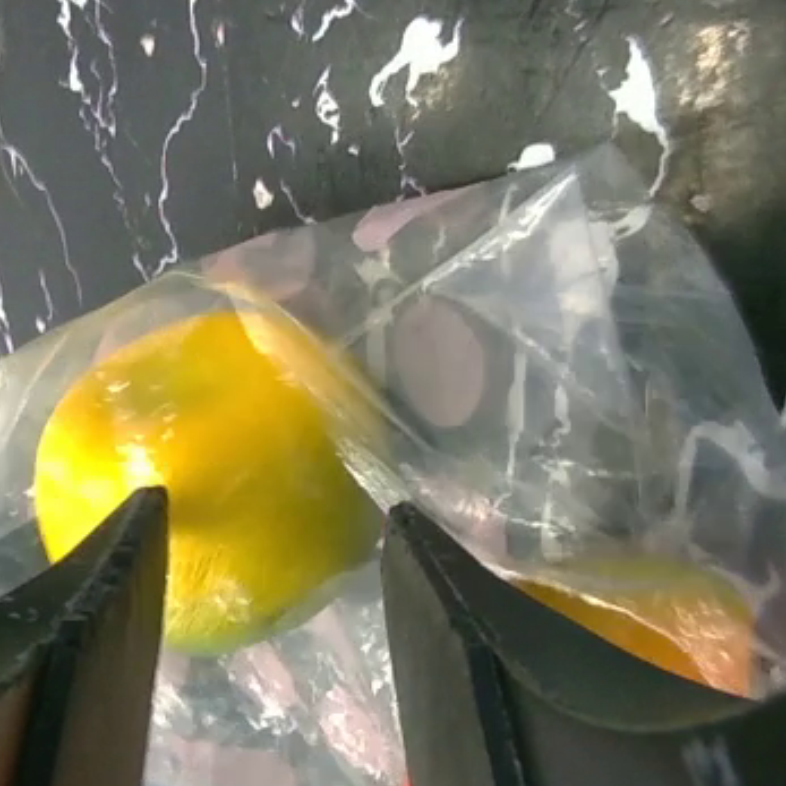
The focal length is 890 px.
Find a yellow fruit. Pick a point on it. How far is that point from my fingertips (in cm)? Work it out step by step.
Where the fingertips would meet: pixel (270, 515), depth ≈ 14.9 cm
Yellow fruit: pixel (204, 411), depth ≈ 16.3 cm
Ahead = object depth - fingertip depth = 16.3 - 14.9 = 1.4 cm
Right of the fingertips ≈ -1.2 cm
Down from the fingertips ≈ -1.7 cm
Straight-line distance = √(ahead² + right² + down²) = √(1.4² + (-1.2)² + (-1.7)²) = 2.5 cm
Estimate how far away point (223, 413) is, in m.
0.16
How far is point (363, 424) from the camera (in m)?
0.18
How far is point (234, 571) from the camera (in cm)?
16.1
